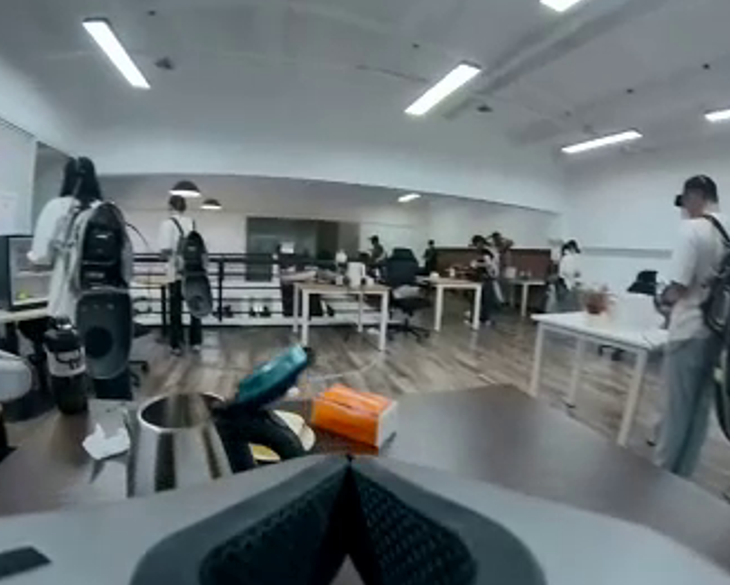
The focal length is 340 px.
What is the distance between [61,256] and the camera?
1096 millimetres

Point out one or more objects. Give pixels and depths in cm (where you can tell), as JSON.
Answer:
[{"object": "teal lid", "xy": [274, 375]}, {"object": "kettle", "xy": [171, 435], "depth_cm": 25.1}, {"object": "orange box", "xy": [348, 413], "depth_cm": 55.3}]

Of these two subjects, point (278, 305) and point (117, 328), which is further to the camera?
point (278, 305)

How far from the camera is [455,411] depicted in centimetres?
65.4

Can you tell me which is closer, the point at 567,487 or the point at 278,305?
the point at 567,487

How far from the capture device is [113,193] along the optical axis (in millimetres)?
3986

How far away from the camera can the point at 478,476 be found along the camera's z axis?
17.76 inches

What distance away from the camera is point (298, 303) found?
416.5 cm

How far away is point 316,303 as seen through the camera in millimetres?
4370

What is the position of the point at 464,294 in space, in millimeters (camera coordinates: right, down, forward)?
(1524, 31, 5056)

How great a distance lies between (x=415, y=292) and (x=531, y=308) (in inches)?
83.86

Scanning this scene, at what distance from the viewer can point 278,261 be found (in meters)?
4.571

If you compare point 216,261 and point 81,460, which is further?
point 216,261

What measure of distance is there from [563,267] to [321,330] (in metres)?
3.595

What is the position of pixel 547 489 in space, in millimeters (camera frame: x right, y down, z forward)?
(262, 281, 409)

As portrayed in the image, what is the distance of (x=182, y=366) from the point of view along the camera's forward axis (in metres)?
2.890

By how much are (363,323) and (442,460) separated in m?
3.898

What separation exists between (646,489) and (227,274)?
4.667 metres
